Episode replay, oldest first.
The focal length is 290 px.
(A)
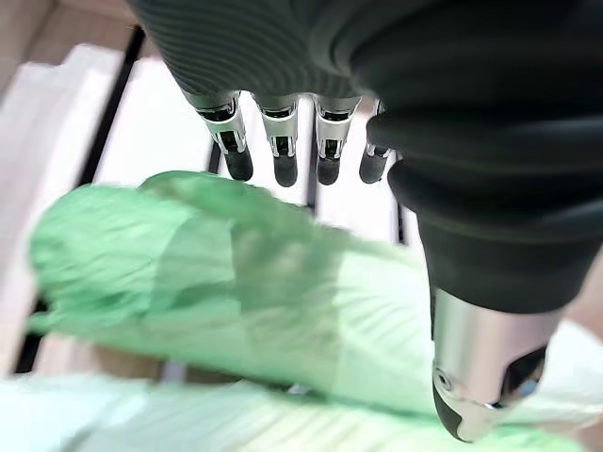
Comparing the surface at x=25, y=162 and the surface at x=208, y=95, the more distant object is the surface at x=25, y=162.
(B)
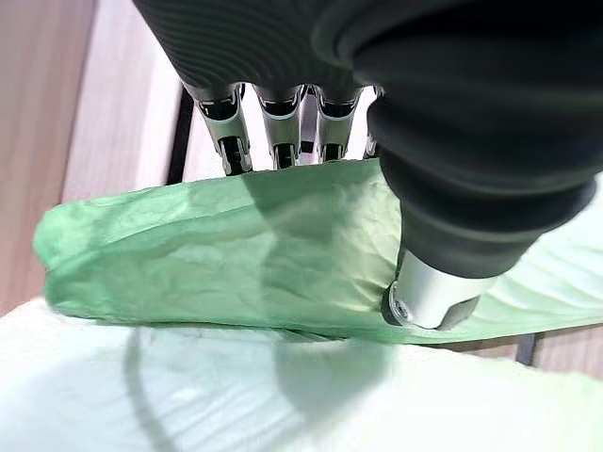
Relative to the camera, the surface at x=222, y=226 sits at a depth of 5 inches.
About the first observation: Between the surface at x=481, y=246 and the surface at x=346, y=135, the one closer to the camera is the surface at x=481, y=246.
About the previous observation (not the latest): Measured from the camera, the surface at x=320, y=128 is 6 inches away.
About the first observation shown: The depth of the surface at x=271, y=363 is 6 inches.
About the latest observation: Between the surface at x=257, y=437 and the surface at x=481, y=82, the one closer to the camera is the surface at x=481, y=82.
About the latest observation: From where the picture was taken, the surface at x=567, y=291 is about 5 inches away.
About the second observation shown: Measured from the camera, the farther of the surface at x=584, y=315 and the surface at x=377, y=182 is the surface at x=584, y=315.
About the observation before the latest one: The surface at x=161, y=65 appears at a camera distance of 10 inches.
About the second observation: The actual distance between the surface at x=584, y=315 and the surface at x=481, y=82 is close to 6 inches.
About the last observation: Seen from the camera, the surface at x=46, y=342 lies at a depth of 5 inches.
